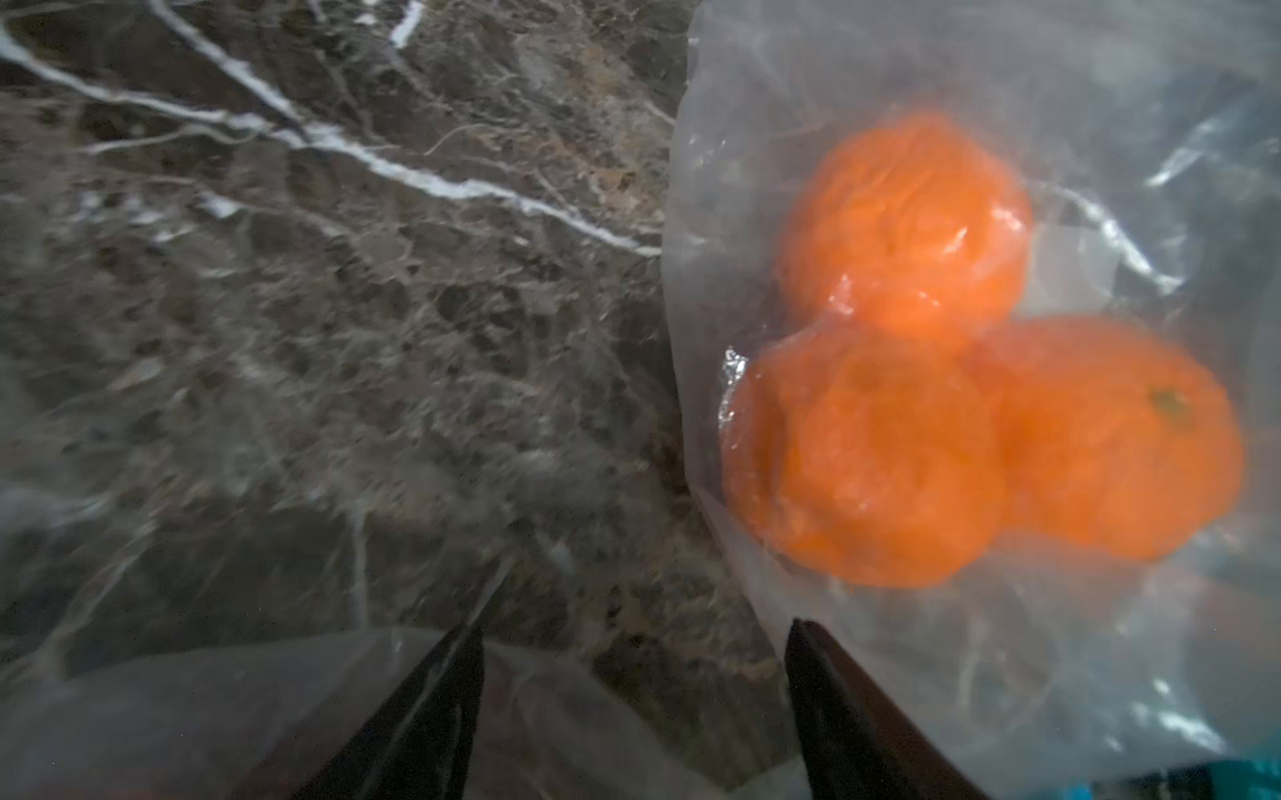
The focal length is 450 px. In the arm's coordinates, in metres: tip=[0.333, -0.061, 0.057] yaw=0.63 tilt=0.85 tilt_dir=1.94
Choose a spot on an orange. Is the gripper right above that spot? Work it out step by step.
Orange: at (838, 481)
Going straight down, the gripper lands at: (586, 618)
Offset right in the picture ≈ 0.051 m
Offset up in the picture ≈ 0.032 m
Picture right, in the arm's axes = (cos(yaw), sin(yaw)) = (cos(0.63), sin(0.63)) = (0.808, 0.589)
Picture up, in the arm's axes = (-sin(yaw), cos(yaw)) = (-0.589, 0.808)
Move = offset right × picture right + offset up × picture up = 0.051 × (0.808, 0.589) + 0.032 × (-0.589, 0.808) = (0.022, 0.056) m
New position = tip + move = (0.333, -0.061) + (0.022, 0.056) = (0.355, -0.005) m
Length of the move = √(0.022² + 0.056²) = 0.060 m
Lined up (within 0.02 m)? 0.060 ≥ 0.02, so no
